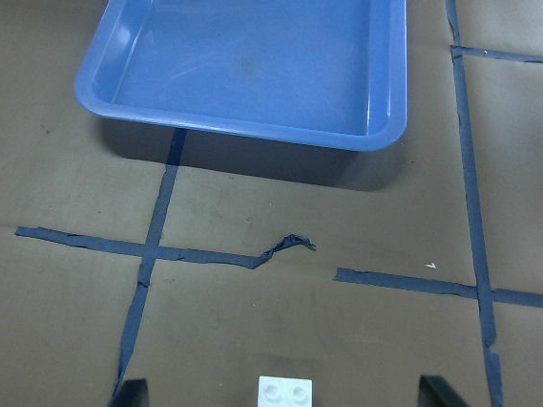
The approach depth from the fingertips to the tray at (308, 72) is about 264 millimetres.
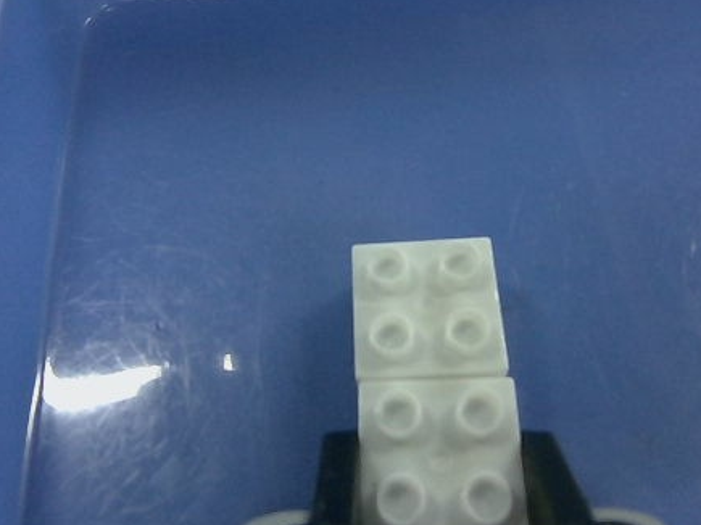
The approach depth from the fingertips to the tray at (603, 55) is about 78 millimetres.
